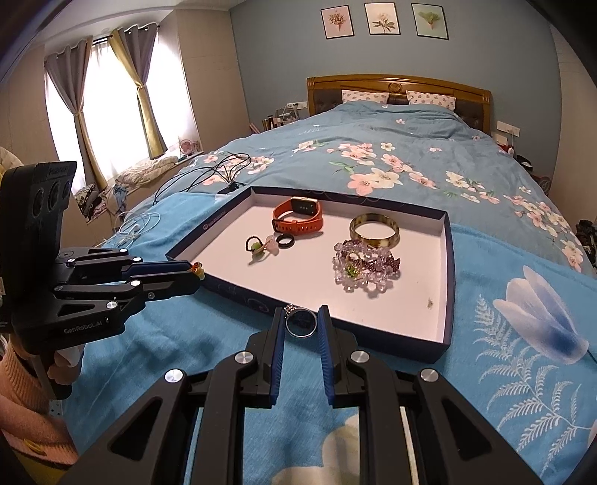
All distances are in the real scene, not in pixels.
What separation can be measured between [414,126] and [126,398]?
1759mm

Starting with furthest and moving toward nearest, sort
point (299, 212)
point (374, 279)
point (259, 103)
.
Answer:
point (259, 103) → point (299, 212) → point (374, 279)

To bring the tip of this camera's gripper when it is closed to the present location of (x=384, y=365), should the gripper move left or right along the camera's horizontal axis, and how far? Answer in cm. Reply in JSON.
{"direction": "right", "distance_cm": 3.0}

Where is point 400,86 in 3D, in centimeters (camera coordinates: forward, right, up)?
(144.8, 89.0, 151.2)

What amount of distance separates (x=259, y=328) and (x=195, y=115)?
8.466 feet

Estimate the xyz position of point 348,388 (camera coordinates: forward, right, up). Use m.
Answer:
(0.068, 0.017, -0.044)

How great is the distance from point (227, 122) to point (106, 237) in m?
1.852

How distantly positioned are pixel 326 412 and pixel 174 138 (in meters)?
2.906

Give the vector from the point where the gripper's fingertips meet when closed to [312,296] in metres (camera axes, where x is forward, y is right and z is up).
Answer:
(0.083, 0.010, 0.001)

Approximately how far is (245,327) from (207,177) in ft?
2.639

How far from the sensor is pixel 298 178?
555mm

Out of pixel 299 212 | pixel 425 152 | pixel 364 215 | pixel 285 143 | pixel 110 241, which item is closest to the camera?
pixel 364 215

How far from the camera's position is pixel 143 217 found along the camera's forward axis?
1.384 ft

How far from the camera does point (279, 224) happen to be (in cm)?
28.7

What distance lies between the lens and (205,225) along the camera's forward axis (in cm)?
29.4

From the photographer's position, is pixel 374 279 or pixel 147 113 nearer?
pixel 374 279

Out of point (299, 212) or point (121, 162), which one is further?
point (121, 162)

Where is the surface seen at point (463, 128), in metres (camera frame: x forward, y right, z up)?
(1.149, 1.192, 0.951)

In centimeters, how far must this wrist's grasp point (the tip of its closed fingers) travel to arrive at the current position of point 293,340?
5.9

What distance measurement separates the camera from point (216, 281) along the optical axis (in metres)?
0.207

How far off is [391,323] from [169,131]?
2830mm

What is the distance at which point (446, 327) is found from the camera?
14.1 cm

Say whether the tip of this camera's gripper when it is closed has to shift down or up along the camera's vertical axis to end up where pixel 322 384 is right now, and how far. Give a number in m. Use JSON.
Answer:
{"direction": "down", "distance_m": 0.055}

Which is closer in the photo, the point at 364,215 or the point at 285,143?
the point at 364,215

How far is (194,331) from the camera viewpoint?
0.196 m

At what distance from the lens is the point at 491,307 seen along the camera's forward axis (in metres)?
0.161

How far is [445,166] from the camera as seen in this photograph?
687 millimetres
